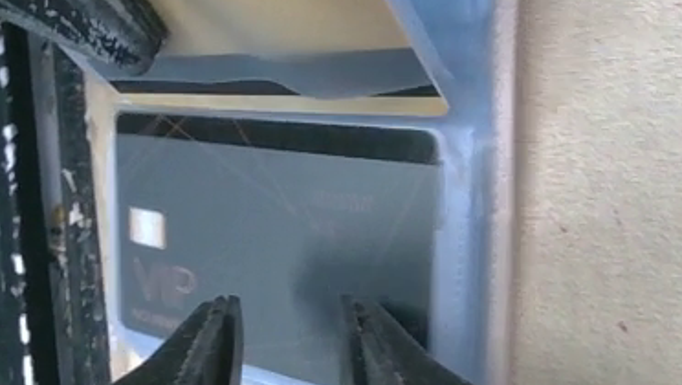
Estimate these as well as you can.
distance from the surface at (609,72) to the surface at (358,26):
4.5 cm
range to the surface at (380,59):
14.3 cm
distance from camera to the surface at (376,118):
15.2 cm
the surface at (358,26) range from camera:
13.6 cm
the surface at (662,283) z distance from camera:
14.1 cm
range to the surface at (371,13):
13.2 cm
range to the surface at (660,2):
13.6 cm
